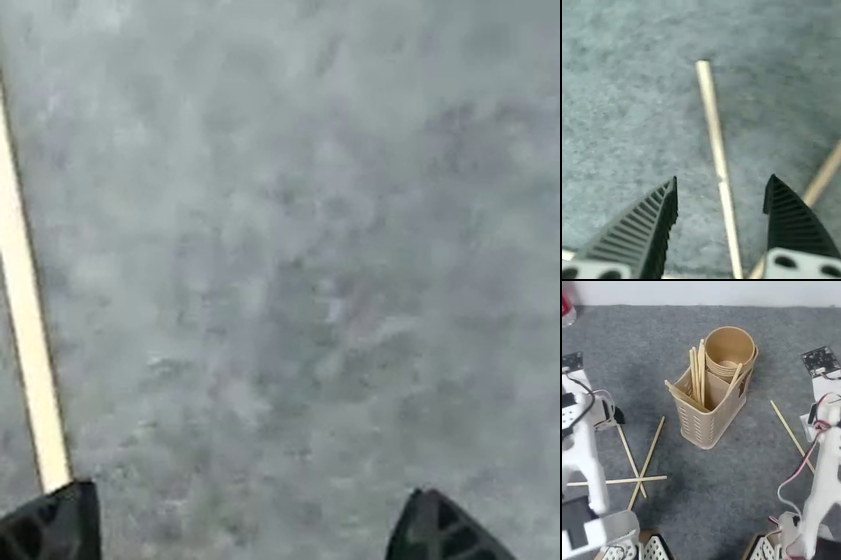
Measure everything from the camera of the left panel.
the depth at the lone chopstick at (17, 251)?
About 215 millimeters from the camera.
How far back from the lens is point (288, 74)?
It's about 229 millimeters away.
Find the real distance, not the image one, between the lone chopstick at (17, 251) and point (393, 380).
It's about 89 millimeters.
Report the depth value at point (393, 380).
Roughly 240 millimeters from the viewpoint.
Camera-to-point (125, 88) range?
Depth: 219 millimeters.
